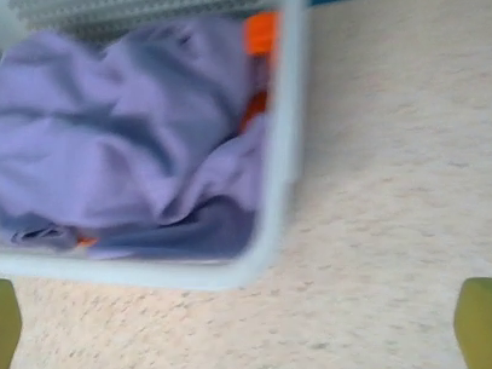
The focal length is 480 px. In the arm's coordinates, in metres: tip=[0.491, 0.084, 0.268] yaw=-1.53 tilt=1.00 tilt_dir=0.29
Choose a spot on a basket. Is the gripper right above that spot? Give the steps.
Basket: at (289, 103)
Going straight down, the gripper lands at: (378, 355)
Gap right in the image: about -0.019 m
Gap up in the image: about 0.129 m
Image right, in the arm's axes = (cos(yaw), sin(yaw)) = (cos(-1.53), sin(-1.53)) = (0.041, -0.999)
Image up, in the arm's axes = (-sin(yaw), cos(yaw)) = (0.999, 0.041)
Move = gap right * image right + gap up * image up = -0.019 * (0.041, -0.999) + 0.129 * (0.999, 0.041) = (0.128, 0.024) m
Target = tip + move = (0.491, 0.084) + (0.128, 0.024) = (0.619, 0.108) m
Distance to move = sqrt(0.128^2 + 0.024^2) = 0.130 m
Lined up (within 0.02 m)? 0.130 >= 0.02, so no
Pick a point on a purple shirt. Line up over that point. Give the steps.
Purple shirt: at (120, 132)
Going straight down, the gripper lands at: (378, 355)
Gap right in the image: about -0.131 m
Gap up in the image: about 0.129 m
Image right, in the arm's axes = (cos(yaw), sin(yaw)) = (cos(-1.53), sin(-1.53)) = (0.041, -0.999)
Image up, in the arm's axes = (-sin(yaw), cos(yaw)) = (0.999, 0.041)
Move = gap right * image right + gap up * image up = -0.131 * (0.041, -0.999) + 0.129 * (0.999, 0.041) = (0.124, 0.136) m
Target = tip + move = (0.491, 0.084) + (0.124, 0.136) = (0.615, 0.220) m
Distance to move = sqrt(0.124^2 + 0.136^2) = 0.184 m
Lined up to begin with (within 0.02 m)? 0.184 >= 0.02, so no
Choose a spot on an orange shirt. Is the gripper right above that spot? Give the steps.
Orange shirt: at (260, 33)
Going straight down, the gripper lands at: (378, 355)
Gap right in the image: about -0.045 m
Gap up in the image: about 0.215 m
Image right, in the arm's axes = (cos(yaw), sin(yaw)) = (cos(-1.53), sin(-1.53)) = (0.041, -0.999)
Image up, in the arm's axes = (-sin(yaw), cos(yaw)) = (0.999, 0.041)
Move = gap right * image right + gap up * image up = -0.045 * (0.041, -0.999) + 0.215 * (0.999, 0.041) = (0.213, 0.054) m
Target = tip + move = (0.491, 0.084) + (0.213, 0.054) = (0.704, 0.138) m
Distance to move = sqrt(0.213^2 + 0.054^2) = 0.220 m
Lined up (within 0.02 m)? 0.220 >= 0.02, so no
